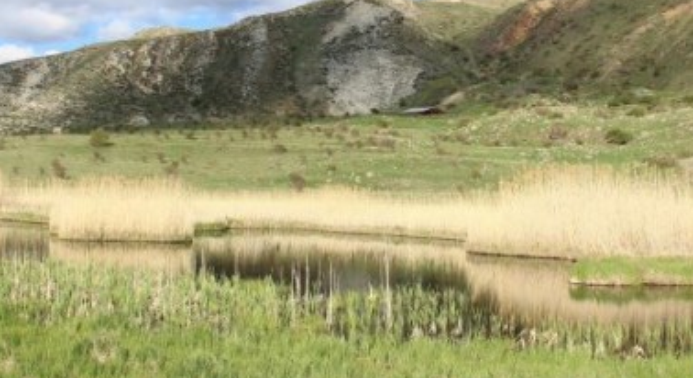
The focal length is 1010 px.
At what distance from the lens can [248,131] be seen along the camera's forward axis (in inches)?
2773

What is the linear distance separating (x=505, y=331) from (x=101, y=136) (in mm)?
45514

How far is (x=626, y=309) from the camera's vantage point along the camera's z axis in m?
21.7

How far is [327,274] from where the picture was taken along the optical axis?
26.5 meters

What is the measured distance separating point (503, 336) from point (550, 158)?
35826 mm

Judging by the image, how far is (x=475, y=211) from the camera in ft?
113

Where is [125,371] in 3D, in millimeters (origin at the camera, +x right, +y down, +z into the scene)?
(-2630, 2169, 12194)

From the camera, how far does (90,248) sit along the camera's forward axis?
104 ft

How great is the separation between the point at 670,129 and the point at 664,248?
29.2 meters

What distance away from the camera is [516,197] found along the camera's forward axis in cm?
3156

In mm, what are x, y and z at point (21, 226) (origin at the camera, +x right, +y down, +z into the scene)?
(-12441, 1429, 38943)

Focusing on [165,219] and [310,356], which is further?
[165,219]

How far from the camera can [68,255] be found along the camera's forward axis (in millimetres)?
28583

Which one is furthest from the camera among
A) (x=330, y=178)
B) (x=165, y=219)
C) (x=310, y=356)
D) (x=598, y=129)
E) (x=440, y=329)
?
(x=598, y=129)

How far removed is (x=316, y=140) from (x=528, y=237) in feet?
107

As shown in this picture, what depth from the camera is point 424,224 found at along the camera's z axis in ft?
121

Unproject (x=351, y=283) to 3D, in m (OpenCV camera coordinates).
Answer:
(0.11, 2.29, 24.74)

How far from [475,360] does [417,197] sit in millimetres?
30234

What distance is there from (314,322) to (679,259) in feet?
41.4

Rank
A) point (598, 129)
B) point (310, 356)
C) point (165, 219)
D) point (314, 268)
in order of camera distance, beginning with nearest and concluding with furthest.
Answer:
point (310, 356) < point (314, 268) < point (165, 219) < point (598, 129)

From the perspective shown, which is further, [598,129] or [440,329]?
[598,129]

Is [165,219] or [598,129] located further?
[598,129]

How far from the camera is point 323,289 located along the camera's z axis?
23714mm
